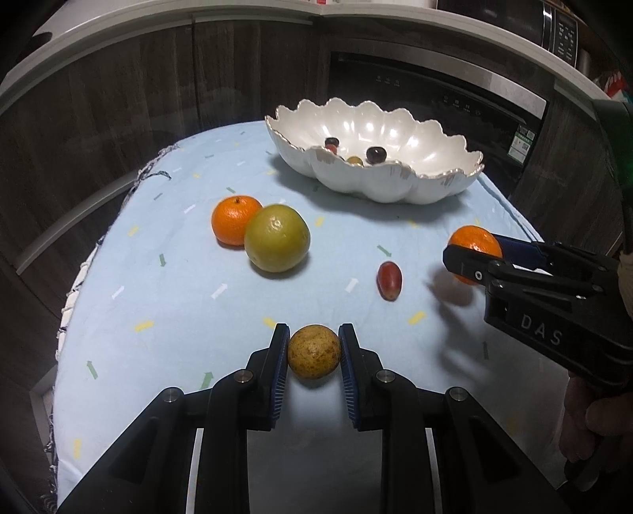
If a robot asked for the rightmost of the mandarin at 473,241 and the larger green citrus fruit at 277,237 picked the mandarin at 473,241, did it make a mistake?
No
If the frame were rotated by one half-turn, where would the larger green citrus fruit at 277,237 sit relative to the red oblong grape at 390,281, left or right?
Right
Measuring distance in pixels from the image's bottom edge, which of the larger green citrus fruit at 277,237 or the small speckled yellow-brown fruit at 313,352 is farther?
The larger green citrus fruit
